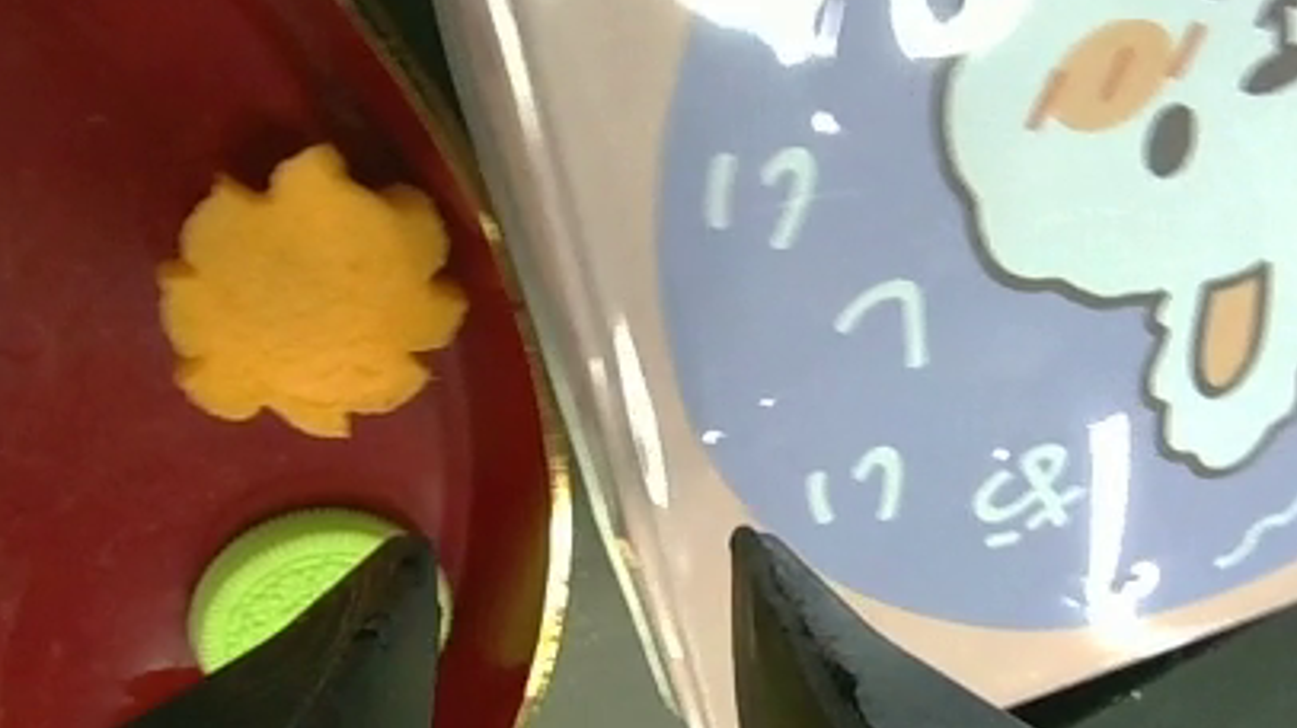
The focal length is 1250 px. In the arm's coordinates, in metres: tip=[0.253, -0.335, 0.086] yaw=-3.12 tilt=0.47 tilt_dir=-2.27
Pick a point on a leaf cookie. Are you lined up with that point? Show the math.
Leaf cookie: pixel (311, 292)
Spot straight below the gripper: (463, 345)
Gap right in the picture ≈ -0.022 m
Gap up in the picture ≈ 0.012 m
Picture right, in the arm's axes = (cos(yaw), sin(yaw)) = (cos(-3.12), sin(-3.12)) = (-1.000, -0.022)
Picture up, in the arm's axes = (-sin(yaw), cos(yaw)) = (0.022, -1.000)
Move = gap right × picture right + gap up × picture up = -0.022 × (-1.000, -0.022) + 0.012 × (0.022, -1.000) = (0.022, -0.012) m
Goal = tip + move = (0.253, -0.335) + (0.022, -0.012) = (0.275, -0.347) m
Distance to move = √(0.022² + (-0.012)²) = 0.025 m
Lined up (within 0.02 m)? 0.025 ≥ 0.02, so no
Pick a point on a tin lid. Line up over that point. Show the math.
Tin lid: pixel (1068, 116)
Spot straight below the gripper: (463, 345)
Gap right in the picture ≈ 0.069 m
Gap up in the picture ≈ 0.044 m
Picture right, in the arm's axes = (cos(yaw), sin(yaw)) = (cos(-3.12), sin(-3.12)) = (-1.000, -0.022)
Picture up, in the arm's axes = (-sin(yaw), cos(yaw)) = (0.022, -1.000)
Move = gap right × picture right + gap up × picture up = 0.069 × (-1.000, -0.022) + 0.044 × (0.022, -1.000) = (-0.068, -0.046) m
Goal = tip + move = (0.253, -0.335) + (-0.068, -0.046) = (0.185, -0.381) m
Distance to move = √((-0.068)² + (-0.046)²) = 0.082 m
Lined up already (within 0.02 m)? 0.082 ≥ 0.02, so no
